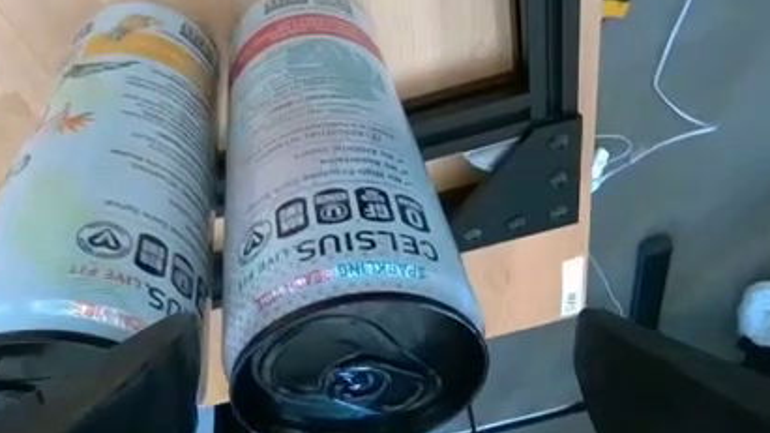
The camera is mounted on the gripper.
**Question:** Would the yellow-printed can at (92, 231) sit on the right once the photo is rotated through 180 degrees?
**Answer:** yes

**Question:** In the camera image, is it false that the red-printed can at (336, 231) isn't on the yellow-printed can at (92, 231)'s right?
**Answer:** yes

